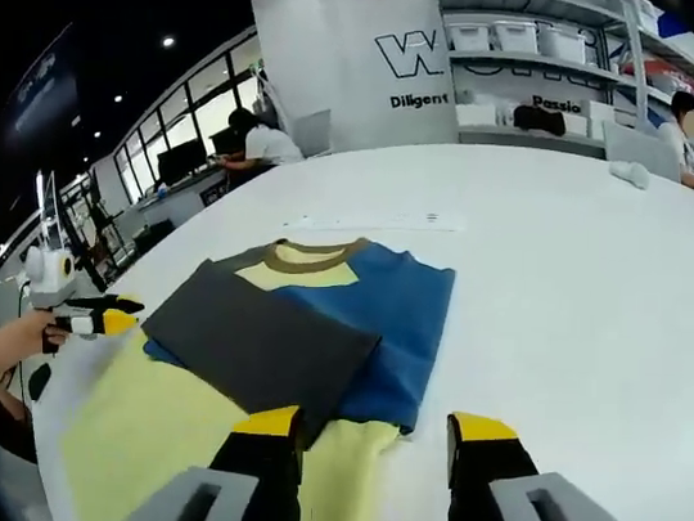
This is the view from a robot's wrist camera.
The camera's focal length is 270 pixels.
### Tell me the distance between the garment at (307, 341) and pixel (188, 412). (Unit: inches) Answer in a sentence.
Pixel (188, 412) lies at a distance from the garment at (307, 341) of about 4.5 in.

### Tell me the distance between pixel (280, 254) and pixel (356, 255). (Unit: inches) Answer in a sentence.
Pixel (356, 255) lies at a distance from pixel (280, 254) of about 4.2 in.

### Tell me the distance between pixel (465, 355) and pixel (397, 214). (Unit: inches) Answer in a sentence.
Pixel (397, 214) lies at a distance from pixel (465, 355) of about 9.7 in.

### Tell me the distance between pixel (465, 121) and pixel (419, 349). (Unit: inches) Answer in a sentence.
Pixel (419, 349) lies at a distance from pixel (465, 121) of about 72.5 in.

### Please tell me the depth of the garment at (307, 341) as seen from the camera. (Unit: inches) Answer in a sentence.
In this image, the depth of the garment at (307, 341) is roughly 7.6 in.

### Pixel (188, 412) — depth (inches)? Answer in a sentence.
The distance between the lens and pixel (188, 412) is 6.3 in.

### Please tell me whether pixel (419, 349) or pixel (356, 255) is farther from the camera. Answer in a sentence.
For pixel (419, 349) versus pixel (356, 255), the deeper object is pixel (356, 255).

